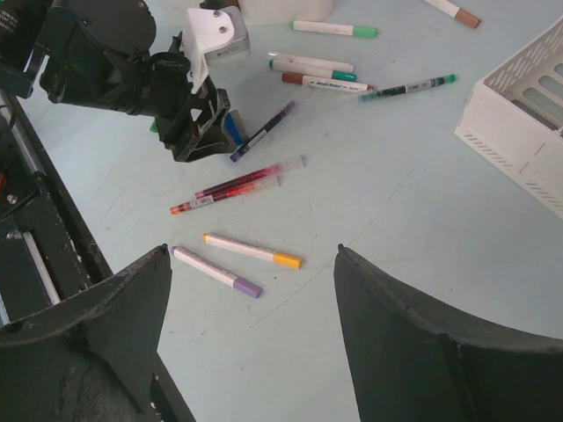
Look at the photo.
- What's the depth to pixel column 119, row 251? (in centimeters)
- approximately 47.6 cm
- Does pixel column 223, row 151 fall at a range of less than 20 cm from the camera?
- no
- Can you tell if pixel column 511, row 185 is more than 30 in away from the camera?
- no
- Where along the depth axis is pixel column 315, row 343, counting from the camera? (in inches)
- approximately 15.6 in
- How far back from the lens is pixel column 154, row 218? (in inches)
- approximately 19.1 in
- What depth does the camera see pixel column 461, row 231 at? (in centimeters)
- approximately 41.3 cm
